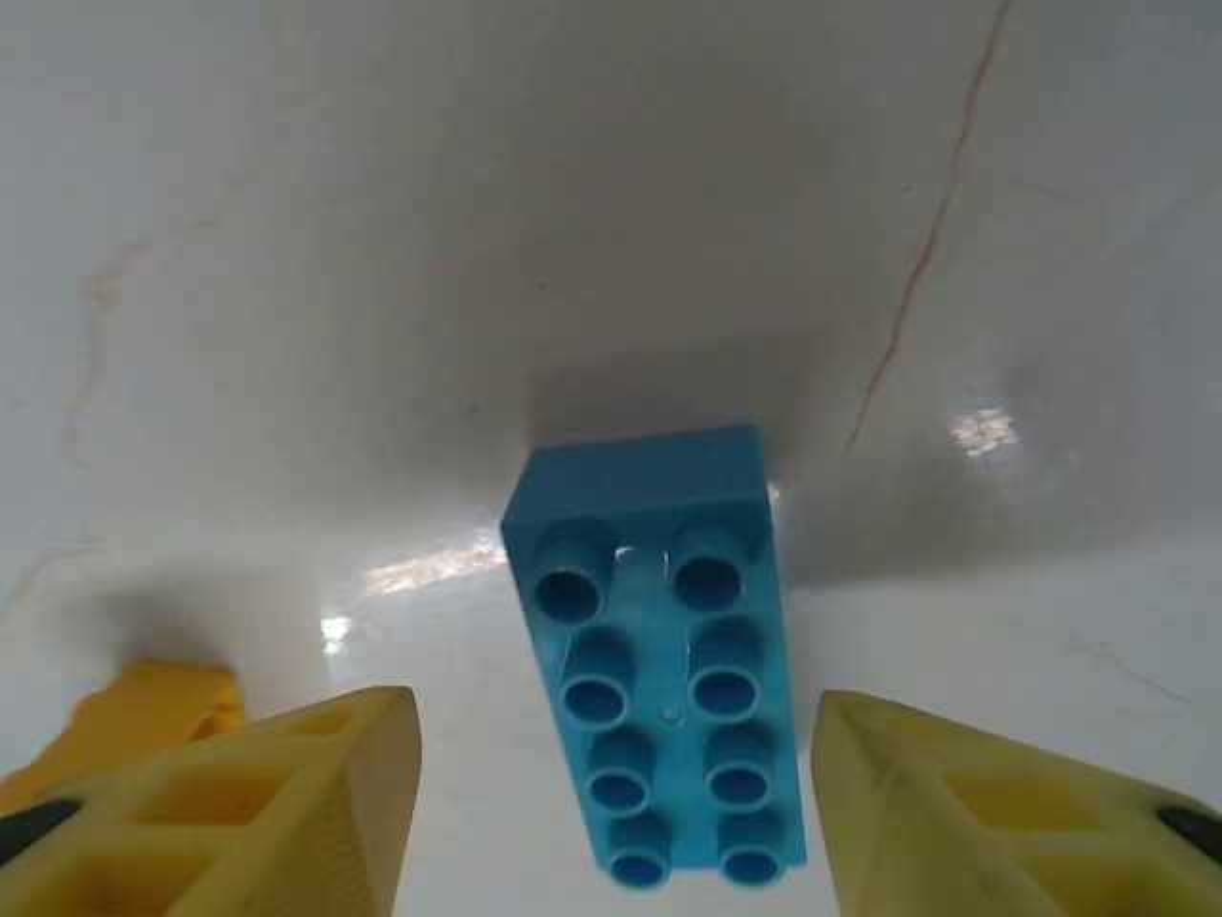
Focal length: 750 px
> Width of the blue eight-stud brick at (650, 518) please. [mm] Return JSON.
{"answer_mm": 31}
